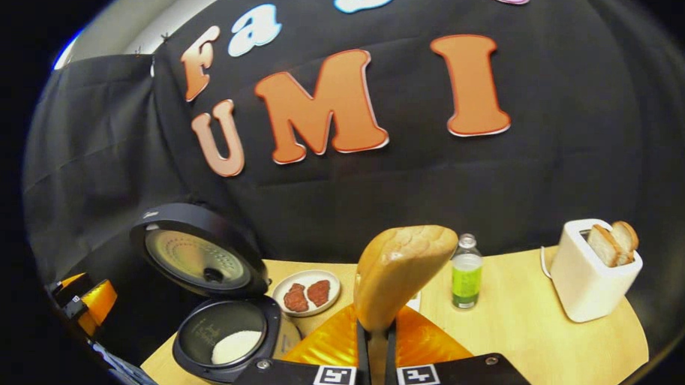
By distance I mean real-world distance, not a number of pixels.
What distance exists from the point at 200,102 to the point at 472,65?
0.859 meters

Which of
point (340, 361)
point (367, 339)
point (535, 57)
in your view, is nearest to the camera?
point (340, 361)

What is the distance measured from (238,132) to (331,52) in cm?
39.4

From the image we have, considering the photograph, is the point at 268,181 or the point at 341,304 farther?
the point at 268,181

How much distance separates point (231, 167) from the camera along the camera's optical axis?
0.750m

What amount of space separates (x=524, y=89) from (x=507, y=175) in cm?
26.5

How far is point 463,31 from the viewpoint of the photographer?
16.58 inches

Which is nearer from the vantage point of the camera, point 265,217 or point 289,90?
point 289,90

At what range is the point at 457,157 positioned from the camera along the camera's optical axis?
549 mm

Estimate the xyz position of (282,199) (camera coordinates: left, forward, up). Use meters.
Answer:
(0.195, 0.763, -0.024)

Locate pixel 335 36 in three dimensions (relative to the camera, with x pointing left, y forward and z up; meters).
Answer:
(0.036, 0.536, 0.490)

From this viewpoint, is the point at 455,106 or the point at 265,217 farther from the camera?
the point at 265,217

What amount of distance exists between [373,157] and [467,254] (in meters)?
0.370

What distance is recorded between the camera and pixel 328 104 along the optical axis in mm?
612

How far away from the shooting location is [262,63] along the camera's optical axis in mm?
601

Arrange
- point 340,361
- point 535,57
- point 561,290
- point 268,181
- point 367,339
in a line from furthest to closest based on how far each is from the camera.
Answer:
1. point 268,181
2. point 535,57
3. point 561,290
4. point 367,339
5. point 340,361

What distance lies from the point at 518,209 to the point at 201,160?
107.5 cm

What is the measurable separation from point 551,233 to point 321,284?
2.328 feet

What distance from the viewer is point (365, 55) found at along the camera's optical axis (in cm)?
53.2

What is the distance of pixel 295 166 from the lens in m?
0.710

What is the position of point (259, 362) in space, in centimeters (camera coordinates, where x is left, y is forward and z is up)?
(3.5, 6.6, -7.2)

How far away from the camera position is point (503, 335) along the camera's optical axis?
0.298 meters

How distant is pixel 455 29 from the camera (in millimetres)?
428
